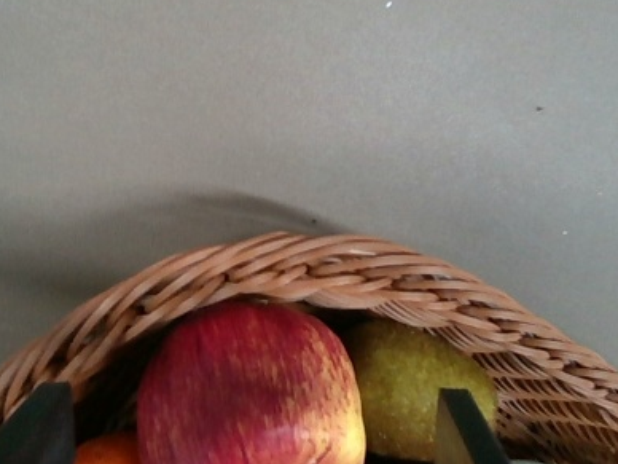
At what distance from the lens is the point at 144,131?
0.770 ft

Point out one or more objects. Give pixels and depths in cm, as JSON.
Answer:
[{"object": "apple", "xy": [250, 415], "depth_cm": 17.2}]

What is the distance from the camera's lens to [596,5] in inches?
10.43

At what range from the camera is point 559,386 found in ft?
0.81

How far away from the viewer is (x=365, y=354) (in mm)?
230

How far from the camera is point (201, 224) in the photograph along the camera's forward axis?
0.819ft

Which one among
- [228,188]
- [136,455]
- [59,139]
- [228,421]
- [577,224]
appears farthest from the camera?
[577,224]

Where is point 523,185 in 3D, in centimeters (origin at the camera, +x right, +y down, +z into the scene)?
(9.7, -2.1, 28.0)

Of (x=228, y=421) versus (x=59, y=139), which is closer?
(x=228, y=421)

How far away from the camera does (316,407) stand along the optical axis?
178 millimetres

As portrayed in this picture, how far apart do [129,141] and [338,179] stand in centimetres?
8.6

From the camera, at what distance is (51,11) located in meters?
0.22

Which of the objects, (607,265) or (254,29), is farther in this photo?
(607,265)

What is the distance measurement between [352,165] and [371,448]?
0.364 feet

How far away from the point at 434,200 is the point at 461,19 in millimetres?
77

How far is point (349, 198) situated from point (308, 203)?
0.059ft

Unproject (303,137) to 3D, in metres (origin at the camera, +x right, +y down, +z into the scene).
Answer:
(-0.002, -0.038, 0.250)

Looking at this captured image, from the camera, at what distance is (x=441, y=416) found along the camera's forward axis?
14.7 cm
